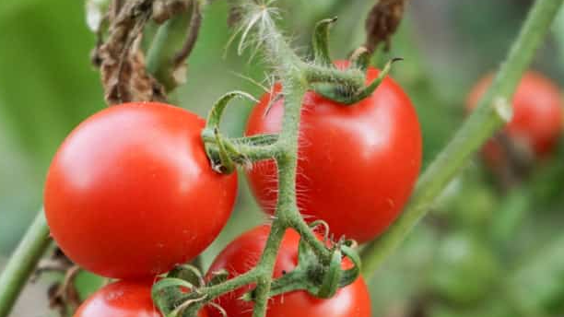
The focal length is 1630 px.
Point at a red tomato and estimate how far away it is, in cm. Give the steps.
Pixel: (136, 192)
Edge pixels: (46, 220), (232, 174)
Apparent size = √((232 - 46)² + (220 - 174)²) = 192 px
True size ≈ 3.4 cm
Depth = focal length × true size / apparent size = 1630 × 3.4 / 192 = 28.9 cm
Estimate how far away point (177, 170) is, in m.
0.29
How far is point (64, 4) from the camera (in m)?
0.52
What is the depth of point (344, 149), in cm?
30.0
